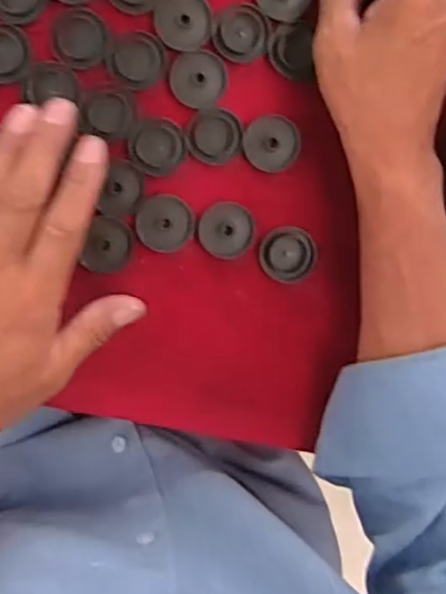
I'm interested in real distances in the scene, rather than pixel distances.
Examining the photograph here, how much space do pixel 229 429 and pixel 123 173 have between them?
17.0cm

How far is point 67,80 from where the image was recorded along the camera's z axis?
1.148ft

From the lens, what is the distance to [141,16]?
1.144 ft

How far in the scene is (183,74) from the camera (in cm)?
35.6

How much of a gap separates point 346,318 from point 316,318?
0.018m

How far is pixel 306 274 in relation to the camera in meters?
0.384

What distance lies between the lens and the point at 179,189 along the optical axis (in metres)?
0.371

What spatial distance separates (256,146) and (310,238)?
0.064m

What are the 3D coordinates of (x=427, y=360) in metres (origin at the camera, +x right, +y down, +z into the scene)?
(0.107, 0.032, 0.337)

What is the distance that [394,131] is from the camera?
1.066 ft

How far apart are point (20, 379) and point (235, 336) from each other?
0.422ft

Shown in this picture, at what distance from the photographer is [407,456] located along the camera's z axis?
0.349 metres

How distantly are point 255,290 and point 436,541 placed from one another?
166 mm

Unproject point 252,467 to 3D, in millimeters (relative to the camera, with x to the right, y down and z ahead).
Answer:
(24, 135, 533)

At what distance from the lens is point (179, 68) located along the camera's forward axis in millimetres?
356

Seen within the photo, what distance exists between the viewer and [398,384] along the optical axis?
1.135 feet

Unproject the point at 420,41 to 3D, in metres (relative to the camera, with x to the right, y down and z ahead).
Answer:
(0.099, -0.128, 0.307)
